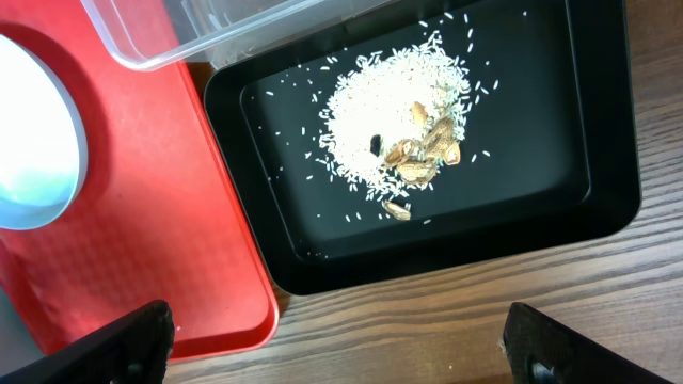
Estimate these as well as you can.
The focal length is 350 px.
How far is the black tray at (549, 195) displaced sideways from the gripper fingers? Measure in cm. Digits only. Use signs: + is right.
16.3
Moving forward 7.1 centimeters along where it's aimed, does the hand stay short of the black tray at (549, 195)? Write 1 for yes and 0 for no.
1
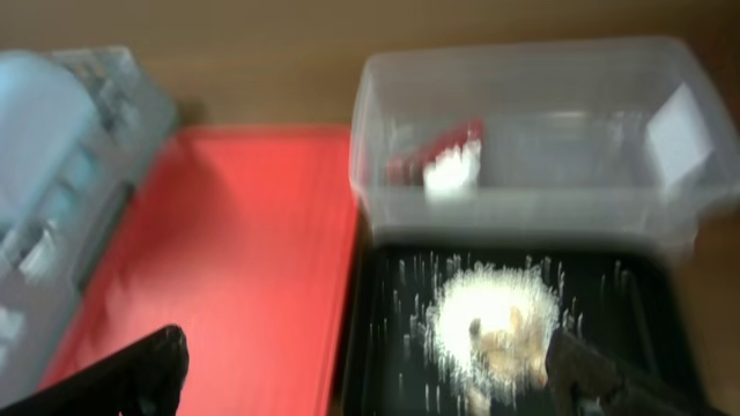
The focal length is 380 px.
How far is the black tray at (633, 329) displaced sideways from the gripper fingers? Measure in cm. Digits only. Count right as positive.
23.6
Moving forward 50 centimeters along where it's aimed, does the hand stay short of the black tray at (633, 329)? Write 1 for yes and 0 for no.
0
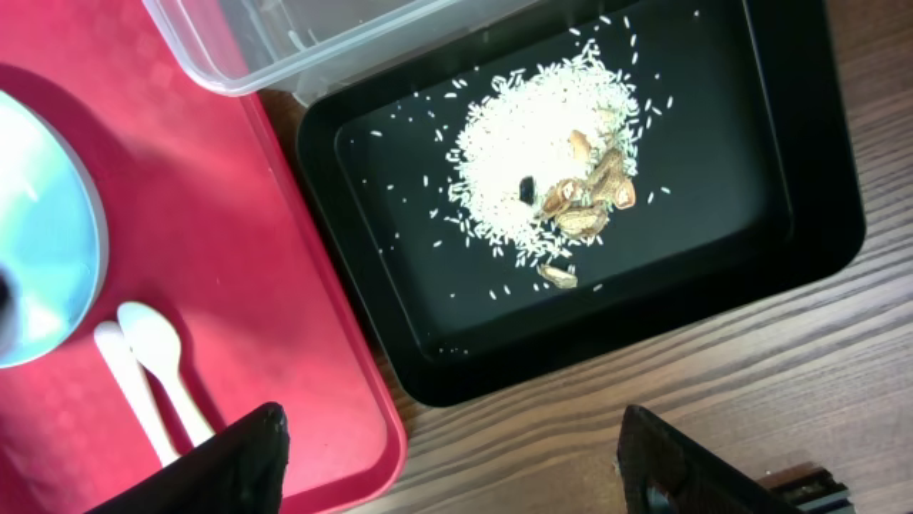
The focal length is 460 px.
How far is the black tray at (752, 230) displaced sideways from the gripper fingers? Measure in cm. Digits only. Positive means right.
18.4
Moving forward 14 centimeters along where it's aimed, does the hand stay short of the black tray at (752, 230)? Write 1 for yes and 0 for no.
1
